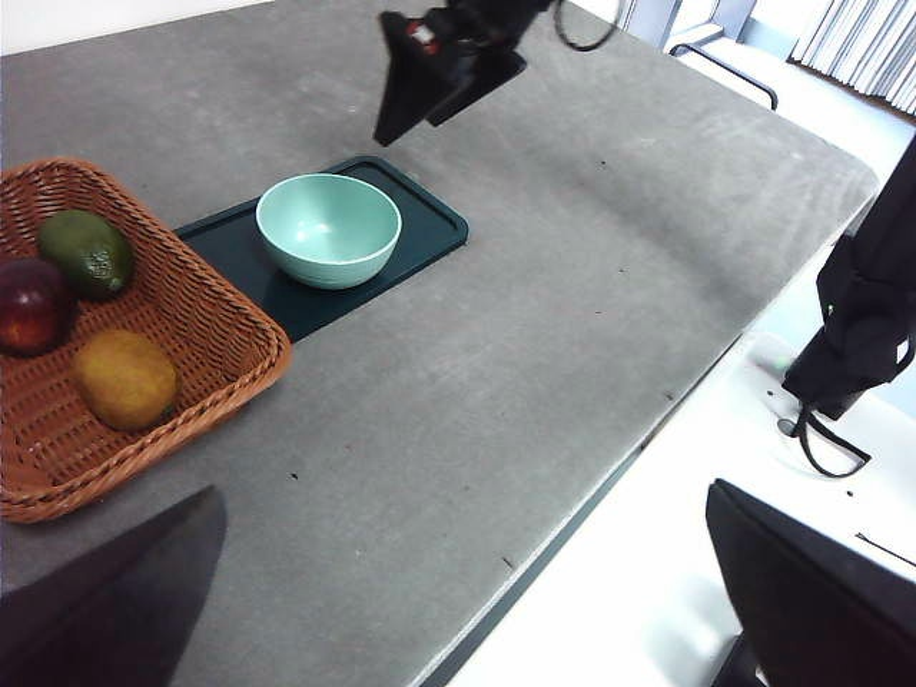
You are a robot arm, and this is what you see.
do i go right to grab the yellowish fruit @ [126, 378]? Nope
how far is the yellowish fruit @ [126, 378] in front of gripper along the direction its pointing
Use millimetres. Around 281 mm to go.
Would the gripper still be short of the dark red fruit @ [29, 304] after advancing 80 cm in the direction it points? Nope
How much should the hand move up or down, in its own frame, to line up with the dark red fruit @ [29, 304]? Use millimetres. The gripper's vertical error to the dark red fruit @ [29, 304], expressed in its own frame, is 57 mm down.
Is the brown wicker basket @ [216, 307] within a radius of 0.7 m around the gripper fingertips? Yep
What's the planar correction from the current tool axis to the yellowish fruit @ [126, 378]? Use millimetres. The in-plane displacement from the gripper axis to the yellowish fruit @ [126, 378] amounts to 221 mm left and 97 mm down.
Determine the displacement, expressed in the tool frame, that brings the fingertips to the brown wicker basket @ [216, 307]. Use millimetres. It's 184 mm left, 69 mm down and 348 mm forward in the gripper's frame.
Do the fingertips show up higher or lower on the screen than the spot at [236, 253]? In the photo, the fingertips appear lower than the spot at [236, 253].
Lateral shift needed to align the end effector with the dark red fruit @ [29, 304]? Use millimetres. Maybe 296 mm left.
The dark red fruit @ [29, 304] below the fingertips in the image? Nope.
